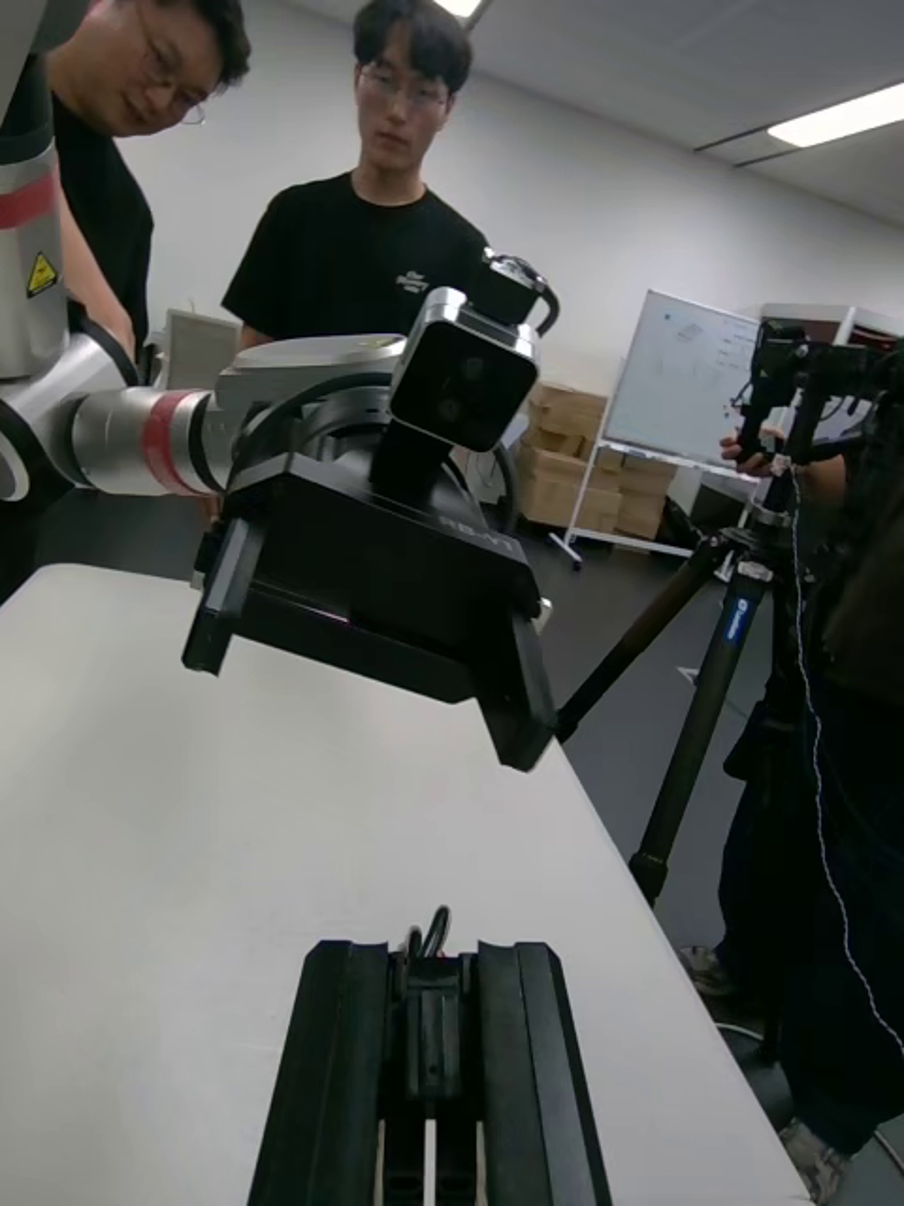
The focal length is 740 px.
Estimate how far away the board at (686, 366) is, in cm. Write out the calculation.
Real size ≈ 88.0 cm
Edge pixels: (663, 450), (703, 305)
Size in pixels = √((703 − 663)² + (450 − 305)²) = 150 px
Distance = focal length × real size ÷ size in pixels = 740 × 88.0 ÷ 150 = 434.1 cm
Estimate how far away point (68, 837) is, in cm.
60.7
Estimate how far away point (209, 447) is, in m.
0.44
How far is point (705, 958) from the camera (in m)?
1.71
